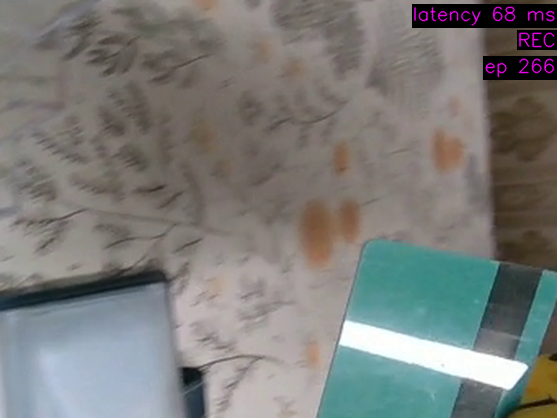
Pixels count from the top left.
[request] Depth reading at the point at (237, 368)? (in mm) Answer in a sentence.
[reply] Measured from the camera, the point at (237, 368) is 295 mm away.
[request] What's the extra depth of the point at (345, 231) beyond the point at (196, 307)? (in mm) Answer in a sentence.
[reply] Compared with the point at (196, 307), the point at (345, 231) is farther from the lens by 120 mm.
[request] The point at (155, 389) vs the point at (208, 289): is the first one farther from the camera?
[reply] No.
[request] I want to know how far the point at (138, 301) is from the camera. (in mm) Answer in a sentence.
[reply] The range from the camera to the point at (138, 301) is 231 mm.
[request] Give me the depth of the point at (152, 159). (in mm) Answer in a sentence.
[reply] The depth of the point at (152, 159) is 258 mm.
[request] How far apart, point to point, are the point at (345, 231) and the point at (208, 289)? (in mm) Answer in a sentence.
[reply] The distance of the point at (345, 231) from the point at (208, 289) is about 135 mm.
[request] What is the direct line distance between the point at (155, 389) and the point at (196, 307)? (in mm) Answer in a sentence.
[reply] The vector from the point at (155, 389) to the point at (196, 307) has a length of 49 mm.
